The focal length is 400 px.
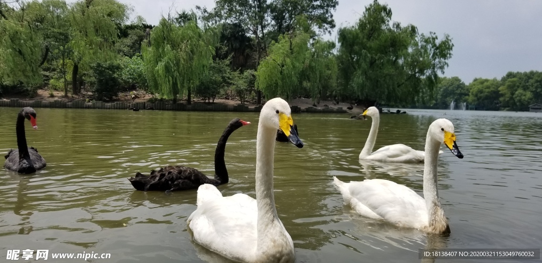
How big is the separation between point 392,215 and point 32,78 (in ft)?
110

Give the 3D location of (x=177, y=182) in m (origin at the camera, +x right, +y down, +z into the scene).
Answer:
(-1.28, 0.69, 5.41)

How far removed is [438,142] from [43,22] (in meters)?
40.7

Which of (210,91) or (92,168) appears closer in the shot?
(92,168)

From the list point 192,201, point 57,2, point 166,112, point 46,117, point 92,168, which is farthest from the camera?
point 57,2

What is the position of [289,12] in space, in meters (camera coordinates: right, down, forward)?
(2.50, -15.81, 52.23)

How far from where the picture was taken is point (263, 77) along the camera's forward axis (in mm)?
33785

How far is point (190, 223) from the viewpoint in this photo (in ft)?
12.8

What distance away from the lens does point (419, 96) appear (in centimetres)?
4033

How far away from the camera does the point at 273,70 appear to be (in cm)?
3372

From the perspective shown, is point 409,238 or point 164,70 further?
point 164,70

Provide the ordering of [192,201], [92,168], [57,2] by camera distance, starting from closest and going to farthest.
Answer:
[192,201]
[92,168]
[57,2]

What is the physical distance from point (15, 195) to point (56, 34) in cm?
3522

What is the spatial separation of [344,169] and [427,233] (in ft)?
11.9

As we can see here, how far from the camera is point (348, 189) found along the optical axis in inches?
200

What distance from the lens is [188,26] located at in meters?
32.5

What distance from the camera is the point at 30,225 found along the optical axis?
3.85 meters

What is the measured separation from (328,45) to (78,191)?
33984mm

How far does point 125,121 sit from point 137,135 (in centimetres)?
637

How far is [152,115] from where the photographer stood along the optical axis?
23.8 m

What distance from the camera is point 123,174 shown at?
6468 millimetres

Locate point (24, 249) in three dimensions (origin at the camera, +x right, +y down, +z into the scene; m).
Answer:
(-2.03, 0.98, 3.26)

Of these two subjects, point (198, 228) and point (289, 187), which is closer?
point (198, 228)
